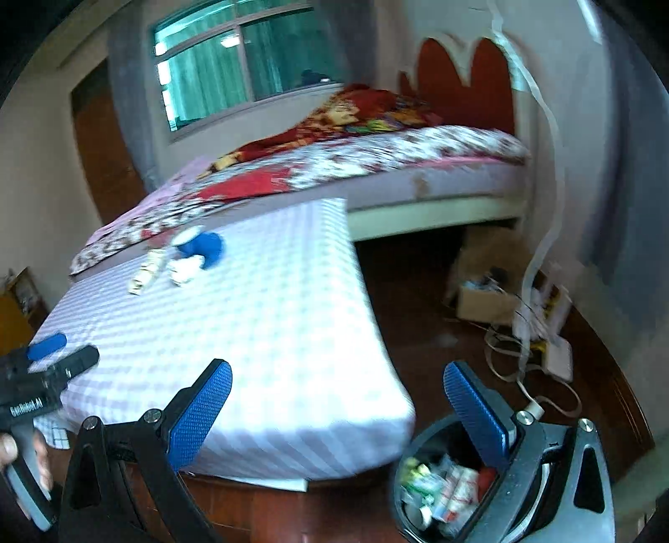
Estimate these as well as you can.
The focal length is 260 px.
> camera to the spot at pixel [476, 294] distance pls
69.6 cm
> From this vantage point, how far off is the spot at pixel [151, 126]?
149.2 cm
> Quick one: depth of the spot at pixel [179, 277]?
39.1 cm
